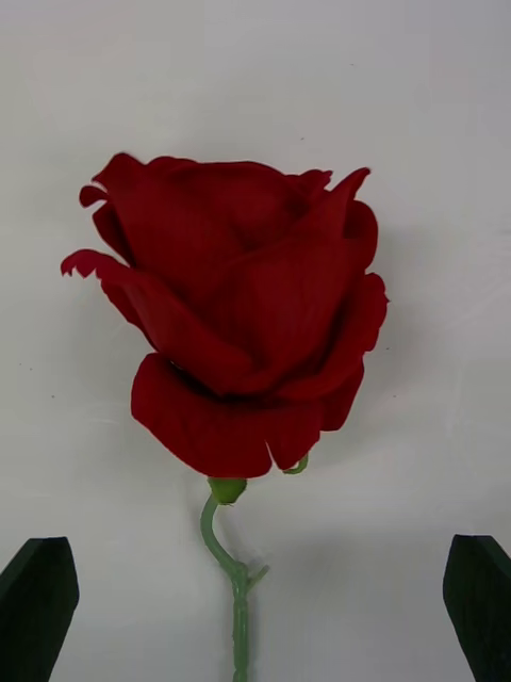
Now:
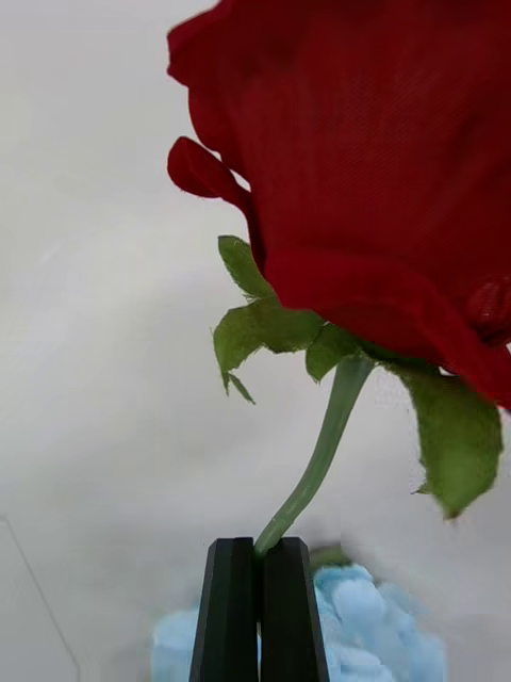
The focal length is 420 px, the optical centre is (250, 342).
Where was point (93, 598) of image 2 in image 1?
out of view
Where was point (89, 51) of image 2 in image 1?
[37, 54]
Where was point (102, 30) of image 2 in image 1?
[55, 28]
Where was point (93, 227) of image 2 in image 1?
[29, 285]
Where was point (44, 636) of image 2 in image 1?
out of view
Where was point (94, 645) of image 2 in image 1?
out of view
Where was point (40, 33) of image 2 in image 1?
out of view
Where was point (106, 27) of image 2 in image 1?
[61, 24]
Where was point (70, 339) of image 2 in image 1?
out of view
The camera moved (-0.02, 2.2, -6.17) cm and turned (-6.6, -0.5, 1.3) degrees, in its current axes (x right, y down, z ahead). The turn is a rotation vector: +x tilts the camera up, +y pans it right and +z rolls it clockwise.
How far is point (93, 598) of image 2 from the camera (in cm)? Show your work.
In image 1: out of view, so can't triangulate
Depth: about 25.6 cm
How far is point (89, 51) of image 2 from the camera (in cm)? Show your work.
In image 1: (37, 54)
Lens distortion: small
Without the rotation = (37, 54) rotated by (6.6, 0.5, -1.3) degrees = (15, -16)
Shift in x = 15 - 89 = -74 px
Pixels from centre = 15 - 250 = -235 px
Depth = (focal length * move right - pixels from centre * move ahead) / shift = (420 * (-0.02) - (-235) * (-6.17)) / (-74) = (-8.4 - 1449.95) / (-74) = -1458.35 / (-74) = 19.7 cm
